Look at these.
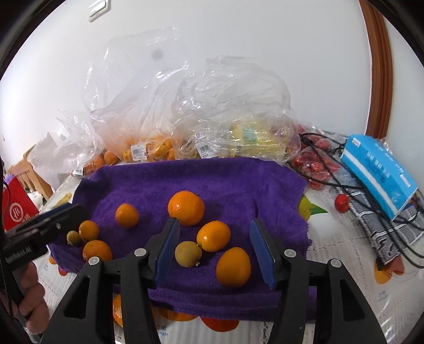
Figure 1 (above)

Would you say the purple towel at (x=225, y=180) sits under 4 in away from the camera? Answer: no
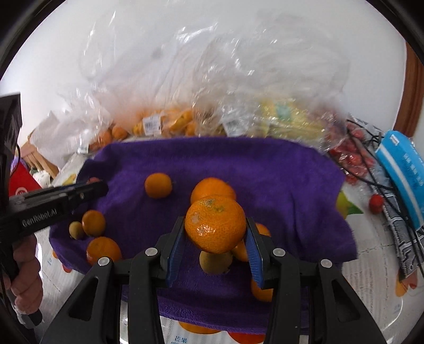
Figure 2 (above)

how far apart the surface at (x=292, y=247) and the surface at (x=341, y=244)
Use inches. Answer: 2.0
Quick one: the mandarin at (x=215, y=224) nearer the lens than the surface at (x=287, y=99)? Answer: yes
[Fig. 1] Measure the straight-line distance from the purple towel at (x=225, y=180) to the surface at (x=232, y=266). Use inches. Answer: 6.0
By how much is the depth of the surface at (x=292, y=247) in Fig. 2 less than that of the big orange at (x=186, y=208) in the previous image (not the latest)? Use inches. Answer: 1.9
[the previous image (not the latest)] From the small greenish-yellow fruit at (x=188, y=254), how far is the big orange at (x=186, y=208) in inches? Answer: 2.1
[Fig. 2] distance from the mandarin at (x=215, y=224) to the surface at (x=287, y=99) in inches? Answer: 6.6
